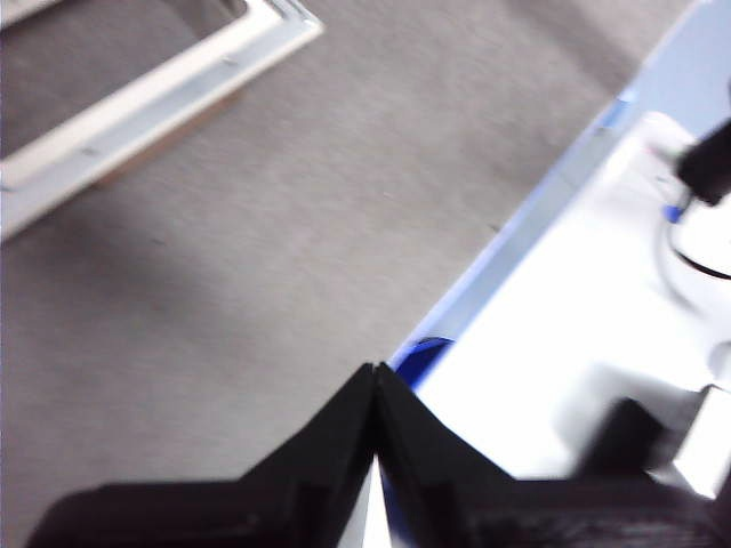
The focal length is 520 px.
What is the distance between the camera and the grey table seen at (x=287, y=228)?
(a) 63cm
(b) 41cm
(b) 41cm
Now find how far the point at (x=146, y=298) is from the open door seen at (x=173, y=86).
(a) 25cm
(b) 15cm
(b) 15cm
The point at (x=99, y=352) is how far from the camera?
(a) 23cm
(b) 35cm
(b) 35cm
Estimate the distance that separates the grey table seen at (x=287, y=228) and the point at (x=95, y=95).
(a) 18cm
(b) 9cm
(a) 18cm
Give me the range from the camera to the point at (x=713, y=411).
(a) 146cm
(b) 67cm
(c) 320cm
(d) 31cm
(d) 31cm
In this picture, how far from the camera is the open door seen at (x=173, y=86)?
(a) 17cm
(b) 8cm
(c) 37cm
(c) 37cm
